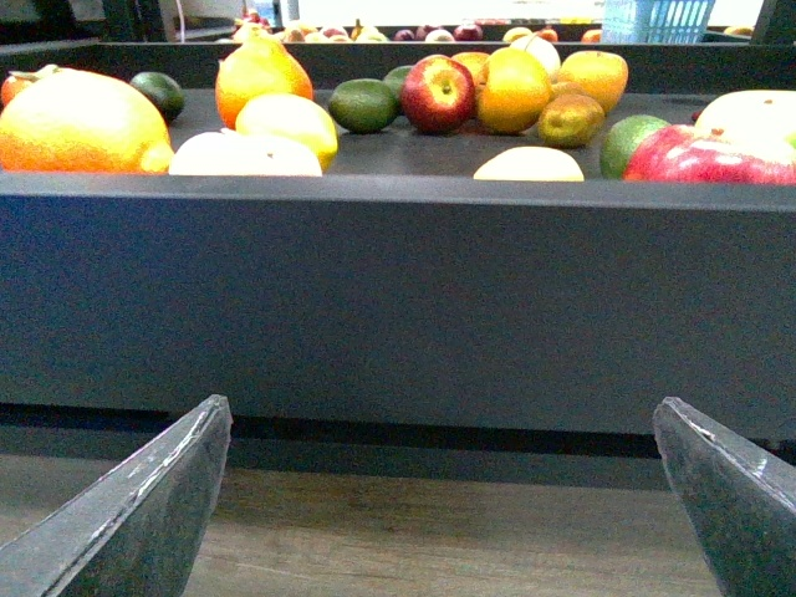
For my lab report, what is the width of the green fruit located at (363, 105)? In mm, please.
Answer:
Probably around 76 millimetres.
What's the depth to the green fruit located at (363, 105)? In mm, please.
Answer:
Its depth is about 525 millimetres.
